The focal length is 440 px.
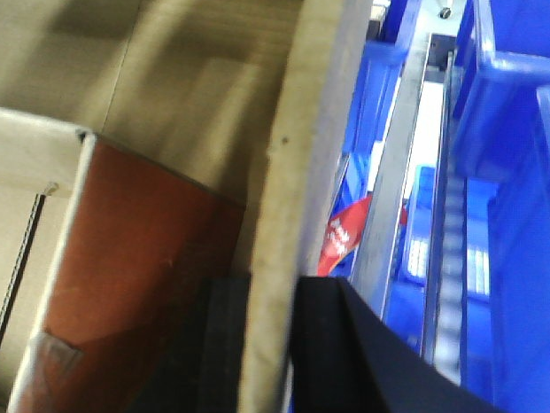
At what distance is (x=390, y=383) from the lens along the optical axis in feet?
0.227

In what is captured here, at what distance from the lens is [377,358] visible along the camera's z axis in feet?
0.251

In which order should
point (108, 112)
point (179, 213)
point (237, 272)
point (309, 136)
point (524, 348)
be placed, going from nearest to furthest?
point (309, 136) < point (179, 213) < point (237, 272) < point (108, 112) < point (524, 348)

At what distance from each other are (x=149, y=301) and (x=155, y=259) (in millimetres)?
17

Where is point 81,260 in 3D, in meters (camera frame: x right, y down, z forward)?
(-0.055, 0.015, 0.126)

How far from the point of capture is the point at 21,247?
0.274 meters

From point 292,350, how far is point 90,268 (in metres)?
0.070

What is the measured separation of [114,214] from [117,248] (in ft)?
0.039

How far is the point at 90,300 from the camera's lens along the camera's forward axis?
13.2 cm

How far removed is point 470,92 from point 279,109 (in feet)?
1.569

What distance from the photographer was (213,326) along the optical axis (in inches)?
3.45

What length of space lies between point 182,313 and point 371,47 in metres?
0.414

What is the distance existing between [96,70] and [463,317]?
0.415 metres

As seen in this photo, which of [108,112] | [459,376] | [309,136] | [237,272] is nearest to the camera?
[309,136]

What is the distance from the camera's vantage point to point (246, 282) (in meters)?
0.097

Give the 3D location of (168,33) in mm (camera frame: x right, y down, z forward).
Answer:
(-72, -118, 295)

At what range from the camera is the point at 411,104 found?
0.637 metres

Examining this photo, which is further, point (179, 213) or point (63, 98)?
point (63, 98)

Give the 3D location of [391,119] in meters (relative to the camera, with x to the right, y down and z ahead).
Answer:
(0.167, -0.125, 0.624)

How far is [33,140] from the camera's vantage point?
14.5 centimetres

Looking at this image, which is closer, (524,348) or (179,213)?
(179,213)

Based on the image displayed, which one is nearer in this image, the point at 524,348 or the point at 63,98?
the point at 63,98

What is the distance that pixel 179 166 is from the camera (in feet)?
0.894
